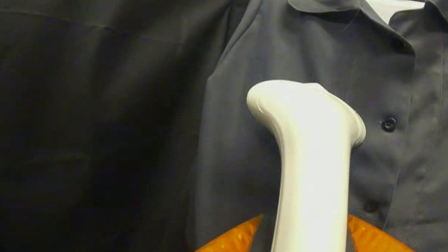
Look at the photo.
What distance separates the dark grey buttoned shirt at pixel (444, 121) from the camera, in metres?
0.170 m
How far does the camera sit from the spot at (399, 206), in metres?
0.187 m
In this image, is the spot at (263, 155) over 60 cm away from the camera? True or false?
false
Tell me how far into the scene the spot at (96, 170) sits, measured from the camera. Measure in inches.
27.5 in
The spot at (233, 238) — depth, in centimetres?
11.3 cm
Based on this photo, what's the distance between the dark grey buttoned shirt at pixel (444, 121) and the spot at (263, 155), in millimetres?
199 mm
